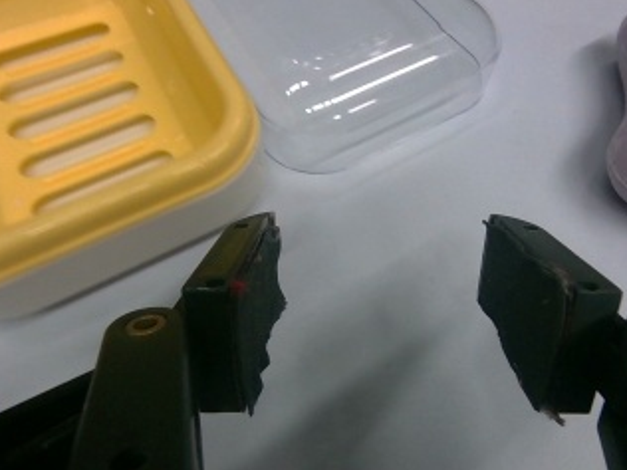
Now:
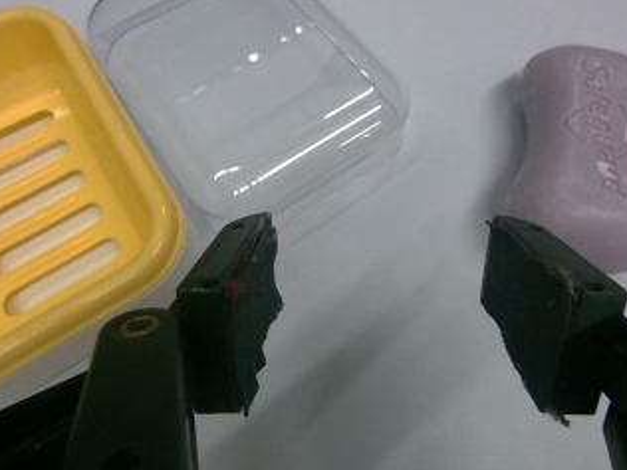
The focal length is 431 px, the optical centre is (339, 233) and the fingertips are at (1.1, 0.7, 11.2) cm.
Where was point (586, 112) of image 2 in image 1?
out of view
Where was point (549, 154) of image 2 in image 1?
out of view
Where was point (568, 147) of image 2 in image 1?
out of view
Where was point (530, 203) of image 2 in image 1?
out of view
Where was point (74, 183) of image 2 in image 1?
[126, 94]
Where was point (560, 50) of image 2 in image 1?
out of view
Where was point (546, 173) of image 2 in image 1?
out of view
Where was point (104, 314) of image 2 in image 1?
[142, 215]
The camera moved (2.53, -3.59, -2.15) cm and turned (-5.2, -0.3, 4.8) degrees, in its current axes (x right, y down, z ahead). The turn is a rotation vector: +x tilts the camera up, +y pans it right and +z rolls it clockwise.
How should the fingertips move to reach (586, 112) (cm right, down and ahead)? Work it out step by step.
Match in image 1: out of view, so can't triangulate
Depth ≈ 15.1 cm
Right of the camera = (x − centre x) × depth ÷ focal length = (586 − 339) × 15.1 ÷ 431 = 8.7 cm
Down from the camera = (y − centre y) × depth ÷ focal length = (112 − 233) × 15.1 ÷ 431 = -4.2 cm
From the fingertips = (right, down, depth) − fingertips = (8.7, -4.2, 15.1) − (1.1, 0.7, 11.2) = (7.6, -4.9, 3.9) cm
Between the fingers? no
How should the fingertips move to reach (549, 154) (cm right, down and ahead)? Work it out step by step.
Match in image 1: out of view, so can't triangulate
Depth ≈ 14.8 cm
Right of the camera = (x − centre x) × depth ÷ focal length = (549 − 339) × 14.8 ÷ 431 = 7.2 cm
Down from the camera = (y − centre y) × depth ÷ focal length = (154 − 233) × 14.8 ÷ 431 = -2.7 cm
From the fingertips = (right, down, depth) − fingertips = (7.2, -2.7, 14.8) − (1.1, 0.7, 11.2) = (6.1, -3.4, 3.6) cm
Between the fingers? no
